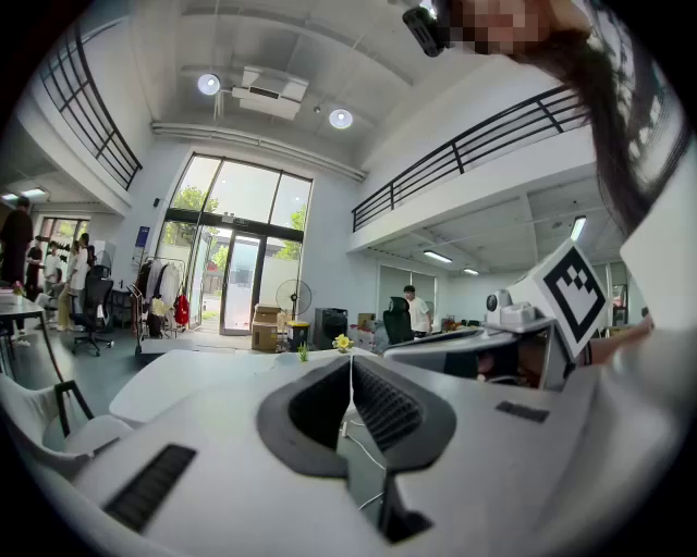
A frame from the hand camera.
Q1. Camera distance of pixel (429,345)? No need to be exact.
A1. around 5in

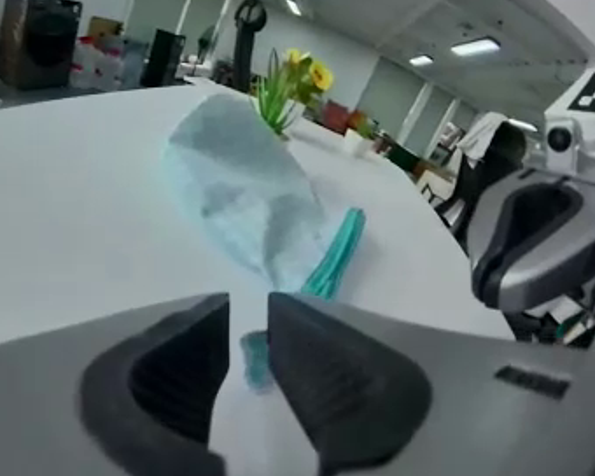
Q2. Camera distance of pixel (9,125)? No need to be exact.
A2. around 5in

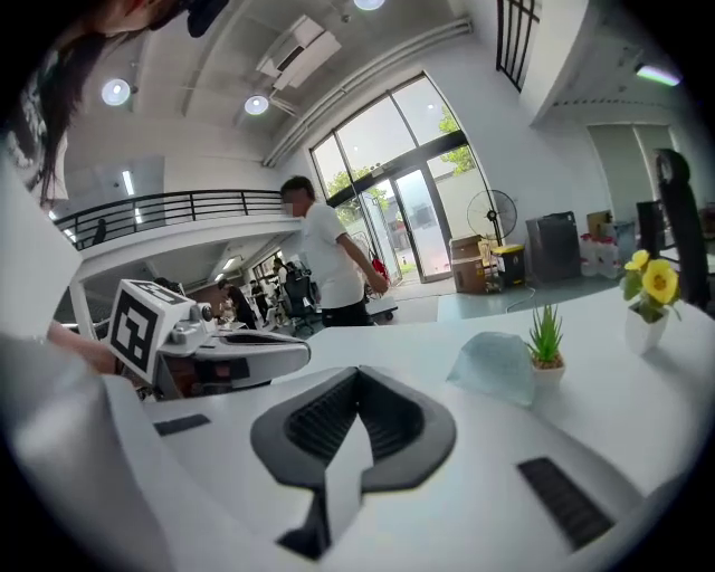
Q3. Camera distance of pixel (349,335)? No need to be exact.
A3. around 24in

